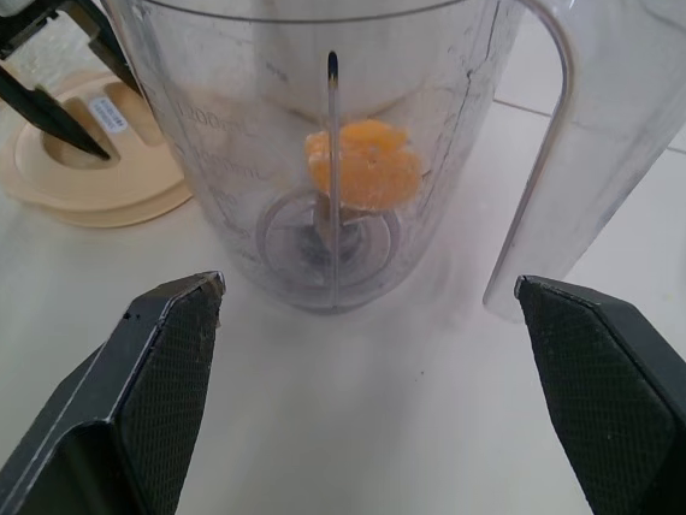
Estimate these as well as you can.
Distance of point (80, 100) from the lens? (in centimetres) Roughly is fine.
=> Roughly 28 centimetres.
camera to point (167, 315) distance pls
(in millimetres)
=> It's about 72 millimetres away.
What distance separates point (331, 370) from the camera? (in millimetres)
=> It's 206 millimetres away.
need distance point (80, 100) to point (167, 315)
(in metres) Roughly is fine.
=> Straight line: 0.26 metres.
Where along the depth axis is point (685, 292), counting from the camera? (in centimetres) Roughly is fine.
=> 24 centimetres, roughly.
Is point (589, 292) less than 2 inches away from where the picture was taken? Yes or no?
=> no
